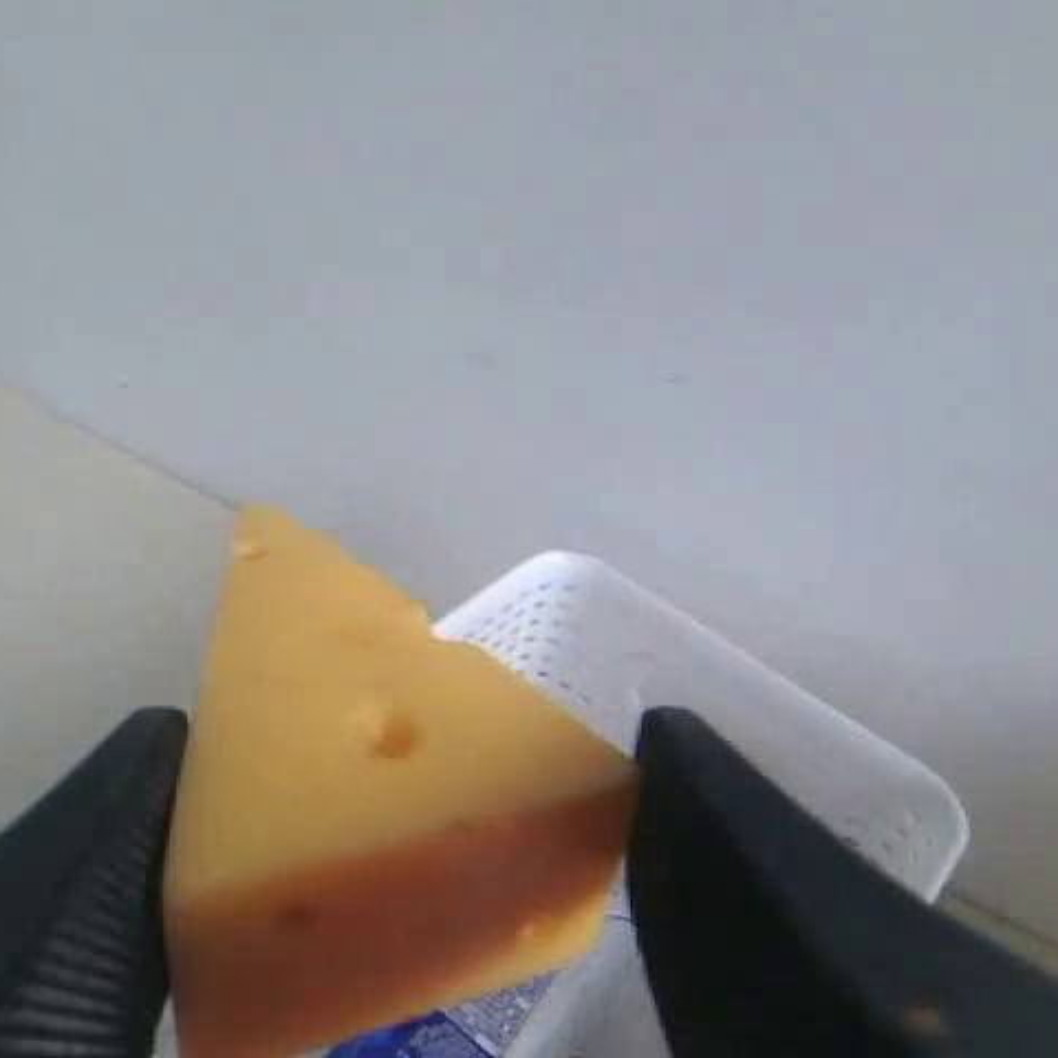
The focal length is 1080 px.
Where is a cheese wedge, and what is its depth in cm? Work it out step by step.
Pixel: (397, 832)
Edges: (183, 773), (616, 870)
Size in pixels = √((616 - 183)² + (870 - 773)²) = 444 px
Physical size ≈ 4.6 cm
Distance from the camera = focal length · physical size / size in pixels = 1080 · 4.6 / 444 = 11.2 cm
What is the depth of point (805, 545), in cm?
35.7
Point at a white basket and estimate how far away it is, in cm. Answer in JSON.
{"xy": [565, 618], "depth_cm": 36.9}
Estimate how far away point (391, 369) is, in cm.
40.9
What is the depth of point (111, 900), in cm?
9.3
